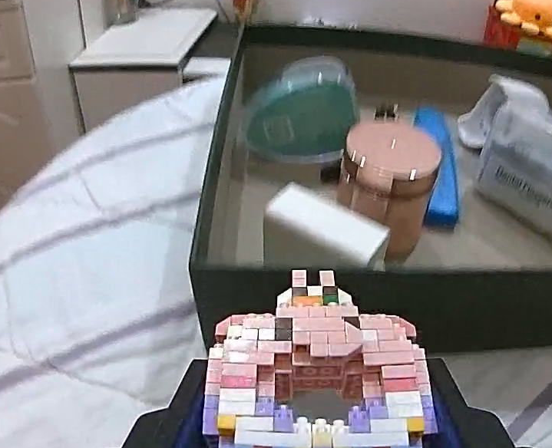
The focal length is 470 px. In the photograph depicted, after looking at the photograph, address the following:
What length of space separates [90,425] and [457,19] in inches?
55.74

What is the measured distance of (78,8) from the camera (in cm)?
105.2

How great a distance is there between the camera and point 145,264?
0.723ft

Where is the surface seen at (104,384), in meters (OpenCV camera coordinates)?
(-0.070, 0.063, 0.172)

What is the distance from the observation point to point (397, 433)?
0.086 metres

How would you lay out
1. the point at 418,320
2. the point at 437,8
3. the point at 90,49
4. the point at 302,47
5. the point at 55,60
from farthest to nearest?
the point at 437,8 > the point at 90,49 > the point at 55,60 > the point at 302,47 > the point at 418,320

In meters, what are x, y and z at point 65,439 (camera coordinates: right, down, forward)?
(-0.081, 0.080, 0.153)

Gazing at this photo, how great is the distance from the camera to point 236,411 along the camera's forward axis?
0.090 metres

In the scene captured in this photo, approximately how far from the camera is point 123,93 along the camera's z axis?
3.640ft

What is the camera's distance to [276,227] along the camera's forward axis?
0.640ft

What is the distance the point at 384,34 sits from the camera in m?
0.321

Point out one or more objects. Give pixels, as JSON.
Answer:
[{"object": "brick donut", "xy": [321, 412]}]

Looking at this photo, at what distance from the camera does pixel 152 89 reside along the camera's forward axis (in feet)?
3.595

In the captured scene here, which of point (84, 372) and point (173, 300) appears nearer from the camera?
point (84, 372)

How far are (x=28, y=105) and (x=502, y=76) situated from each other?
1.015m

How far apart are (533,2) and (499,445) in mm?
1258

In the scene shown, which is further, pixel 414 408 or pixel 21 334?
pixel 21 334

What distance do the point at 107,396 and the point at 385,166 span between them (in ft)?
0.486
